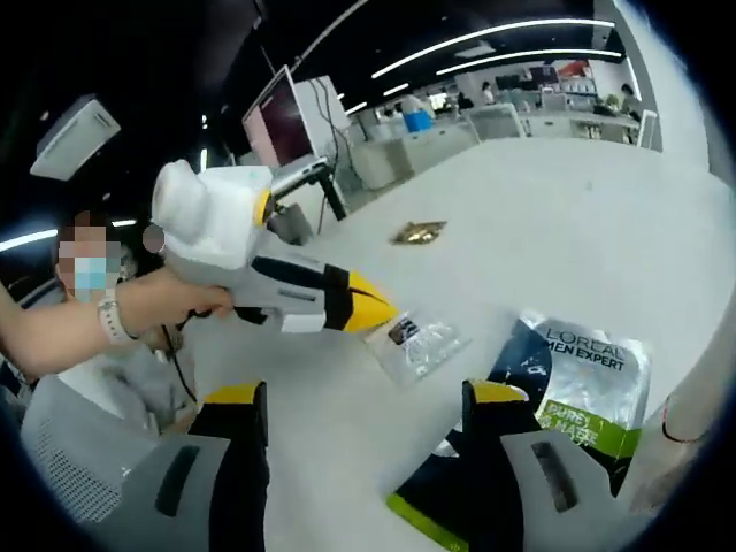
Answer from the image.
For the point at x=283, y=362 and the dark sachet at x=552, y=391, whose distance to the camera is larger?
point at x=283, y=362
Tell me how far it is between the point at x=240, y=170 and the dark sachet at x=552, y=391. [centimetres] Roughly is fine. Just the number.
23
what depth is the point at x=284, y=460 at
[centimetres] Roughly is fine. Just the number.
13
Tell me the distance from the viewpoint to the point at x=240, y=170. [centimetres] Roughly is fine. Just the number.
13
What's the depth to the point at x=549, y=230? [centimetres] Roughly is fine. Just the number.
22
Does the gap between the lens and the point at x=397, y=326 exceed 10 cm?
yes
